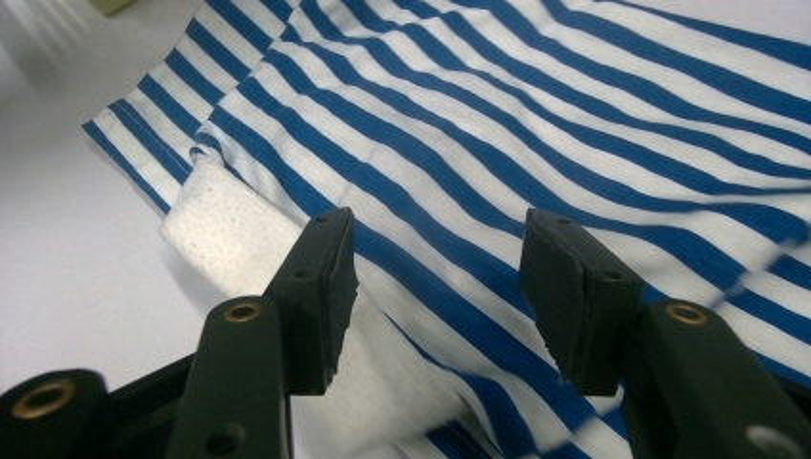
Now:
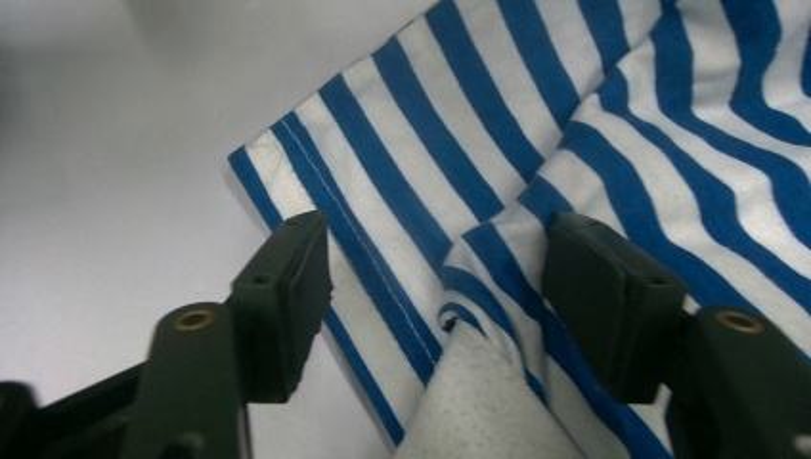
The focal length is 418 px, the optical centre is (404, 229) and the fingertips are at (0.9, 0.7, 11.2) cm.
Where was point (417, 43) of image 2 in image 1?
[187, 47]
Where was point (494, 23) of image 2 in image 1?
[221, 24]
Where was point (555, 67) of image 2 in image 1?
[261, 35]
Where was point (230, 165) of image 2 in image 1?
[87, 134]
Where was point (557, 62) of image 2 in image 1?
[261, 32]
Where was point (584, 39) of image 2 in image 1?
[270, 16]
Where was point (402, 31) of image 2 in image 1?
[178, 44]
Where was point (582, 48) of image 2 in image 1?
[271, 21]
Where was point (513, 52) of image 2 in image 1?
[237, 35]
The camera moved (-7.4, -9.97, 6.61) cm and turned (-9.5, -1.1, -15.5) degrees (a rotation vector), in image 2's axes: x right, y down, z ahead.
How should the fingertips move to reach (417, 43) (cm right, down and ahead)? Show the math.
Match in image 1: (187, 47)
Lens distortion: small
With the camera's turn undone = (187, 47) rotated by (9.5, 1.1, 15.5) degrees = (246, -98)
Parallax in x = 246 - 417 = -171 px
Pixels from centre = 246 - 404 = -158 px
Depth = (focal length × move right - pixels from centre × move ahead) / parallax = (418 × (-7.4) - (-158) × 6.61) / (-171) = (-3093.2 - (-1044.38)) / (-171) = -2048.82 / (-171) = 12.0 cm
Right of the camera = (x - centre x) × depth / focal length = (417 - 404) × 12.0 / 418 = 0.4 cm
Down from the camera = (y - centre y) × depth / focal length = (43 - 229) × 12.0 / 418 = -5.3 cm
From the fingertips = (right, down, depth) - fingertips = (0.4, -5.3, 12.0) - (0.9, 0.7, 11.2) = (-0.5, -6.0, 0.8) cm
Would closing now pinch that exact spot? no
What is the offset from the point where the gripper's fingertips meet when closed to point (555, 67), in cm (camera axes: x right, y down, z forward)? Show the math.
Match in image 1: (261, 35)
Lens distortion: small
With the camera's turn undone = (261, 35) rotated by (9.5, 1.1, 15.5) degrees = (328, -90)
Parallax in x = 328 - 555 = -227 px
Pixels from centre = 328 - 404 = -76 px
Depth = (focal length × move right - pixels from centre × move ahead) / parallax = (418 × (-7.4) - (-76) × 6.61) / (-227) = (-3093.2 - (-502.36)) / (-227) = -2590.84 / (-227) = 11.4 cm
Right of the camera = (x - centre x) × depth / focal length = (555 - 404) × 11.4 / 418 = 4.1 cm
Down from the camera = (y - centre y) × depth / focal length = (67 - 229) × 11.4 / 418 = -4.4 cm
From the fingertips = (right, down, depth) - fingertips = (4.1, -4.4, 11.4) - (0.9, 0.7, 11.2) = (3.2, -5.1, 0.2) cm
Would closing now pinch that exact spot? no
